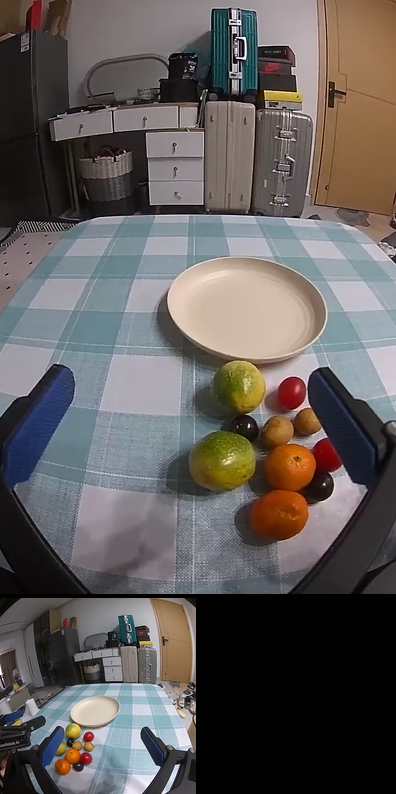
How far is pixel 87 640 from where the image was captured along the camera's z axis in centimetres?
190.6

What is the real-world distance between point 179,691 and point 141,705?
61.13 inches

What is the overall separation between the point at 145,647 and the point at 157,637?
63.3cm

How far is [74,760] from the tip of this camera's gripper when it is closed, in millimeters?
128

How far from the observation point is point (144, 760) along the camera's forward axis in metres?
0.158

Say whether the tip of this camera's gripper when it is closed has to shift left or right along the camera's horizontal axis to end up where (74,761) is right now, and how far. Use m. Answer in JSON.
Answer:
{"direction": "left", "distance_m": 0.066}

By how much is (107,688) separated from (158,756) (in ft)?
1.751

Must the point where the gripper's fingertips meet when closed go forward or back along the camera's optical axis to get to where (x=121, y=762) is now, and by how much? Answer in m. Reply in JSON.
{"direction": "forward", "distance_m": 0.044}

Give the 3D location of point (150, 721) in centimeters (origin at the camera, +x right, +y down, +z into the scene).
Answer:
(17.7, 8.4, 27.0)

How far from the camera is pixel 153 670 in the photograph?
1.352 meters

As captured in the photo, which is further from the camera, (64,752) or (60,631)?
(60,631)

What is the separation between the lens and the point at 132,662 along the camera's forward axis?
1458 millimetres

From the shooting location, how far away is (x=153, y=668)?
4.379 ft

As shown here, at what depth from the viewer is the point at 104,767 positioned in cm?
16.5

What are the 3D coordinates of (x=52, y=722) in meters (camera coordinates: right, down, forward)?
(-0.193, 0.109, 0.348)

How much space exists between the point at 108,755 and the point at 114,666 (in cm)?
161.3

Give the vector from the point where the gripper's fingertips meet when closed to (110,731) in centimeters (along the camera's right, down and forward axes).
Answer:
(2.9, 6.3, 14.2)

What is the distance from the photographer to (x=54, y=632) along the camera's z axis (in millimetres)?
1667

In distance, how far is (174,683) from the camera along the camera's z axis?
5.069ft

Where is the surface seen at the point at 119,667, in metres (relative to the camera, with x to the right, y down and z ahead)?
(0.385, -0.516, 1.605)

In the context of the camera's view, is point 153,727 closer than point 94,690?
Yes

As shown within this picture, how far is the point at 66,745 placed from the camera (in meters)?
0.238

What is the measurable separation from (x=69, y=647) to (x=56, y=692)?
1064 millimetres

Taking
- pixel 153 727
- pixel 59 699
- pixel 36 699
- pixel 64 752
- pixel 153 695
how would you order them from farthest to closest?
pixel 36 699, pixel 59 699, pixel 153 695, pixel 153 727, pixel 64 752

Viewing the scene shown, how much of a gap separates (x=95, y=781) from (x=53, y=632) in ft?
8.420

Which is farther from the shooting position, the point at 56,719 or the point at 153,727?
the point at 56,719

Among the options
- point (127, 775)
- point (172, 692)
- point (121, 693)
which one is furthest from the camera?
point (172, 692)
